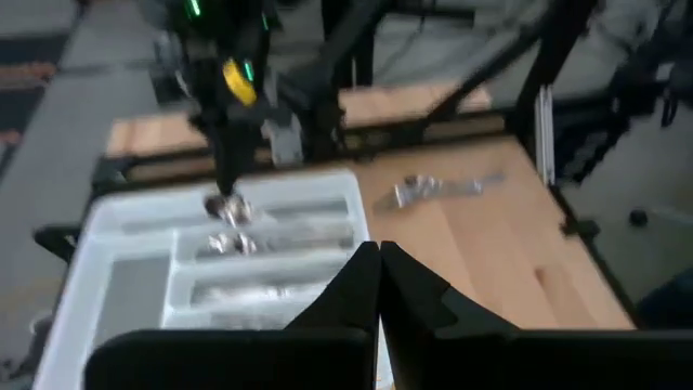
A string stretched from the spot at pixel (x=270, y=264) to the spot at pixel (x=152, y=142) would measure 34.8 centimetres.
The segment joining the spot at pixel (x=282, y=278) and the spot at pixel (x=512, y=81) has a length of 53.2 centimetres.
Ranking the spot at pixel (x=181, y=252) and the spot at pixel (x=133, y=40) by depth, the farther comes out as the spot at pixel (x=133, y=40).
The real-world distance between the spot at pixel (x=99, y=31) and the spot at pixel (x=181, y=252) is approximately 266.4 centimetres.
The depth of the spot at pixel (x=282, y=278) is 48.1 centimetres.
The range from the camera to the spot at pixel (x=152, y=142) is 63.2 centimetres.
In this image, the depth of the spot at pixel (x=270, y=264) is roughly 48.4 centimetres.
